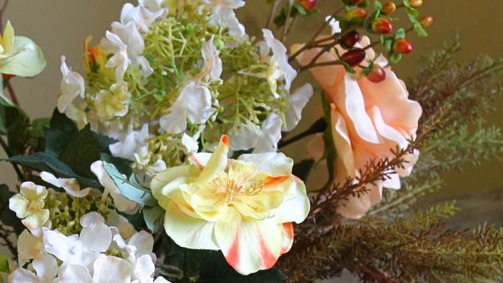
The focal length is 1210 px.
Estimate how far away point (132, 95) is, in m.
0.787
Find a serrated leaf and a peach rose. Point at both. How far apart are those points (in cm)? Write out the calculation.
Serrated leaf: at (232, 282), depth: about 80.2 cm
Peach rose: at (365, 124), depth: about 81.1 cm
Gap in the image plane: about 13.9 cm
Depth gap = 81.1 - 80.2 = 0.9 cm
Total distance = sqrt(gap in the image plane^2 + depth gap^2) = sqrt(13.9^2 + 0.9^2) = 13.9 cm
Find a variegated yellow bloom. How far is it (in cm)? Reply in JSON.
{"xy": [233, 204], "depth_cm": 72.2}
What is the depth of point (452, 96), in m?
0.886
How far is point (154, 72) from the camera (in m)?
0.792
